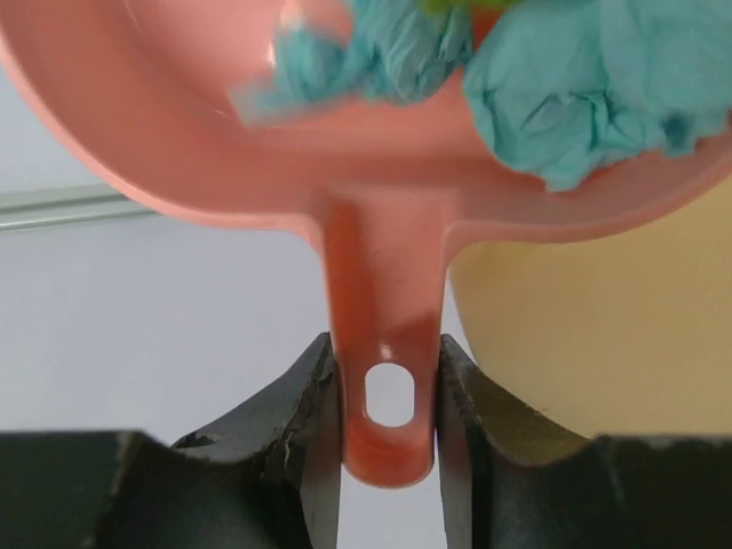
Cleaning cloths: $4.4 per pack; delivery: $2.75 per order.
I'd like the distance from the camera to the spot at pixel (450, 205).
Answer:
Roughly 10.3 centimetres.
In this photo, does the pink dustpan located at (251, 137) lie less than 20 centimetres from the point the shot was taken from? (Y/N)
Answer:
Y.
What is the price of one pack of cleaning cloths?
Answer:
One pack of cleaning cloths costs $4.4.
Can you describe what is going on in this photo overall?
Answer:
A dark two-jawed gripper is holding a pinkish-orange plastic object by its short handle, which has a hole near the end. Crumpled teal pieces rest on the wide part of the object. Behind it are a pale grey surface and a tan area on the right.
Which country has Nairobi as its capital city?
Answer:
Nairobi is the capital of Kenya.
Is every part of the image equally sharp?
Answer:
No, some parts are blurry, especially the crumpled material towards the upper left.
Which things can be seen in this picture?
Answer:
Gripper jaws, a pinkish-orange plastic scoop-like object, crumpled teal pieces, a bit of yellow-green, pale and tan surfaces
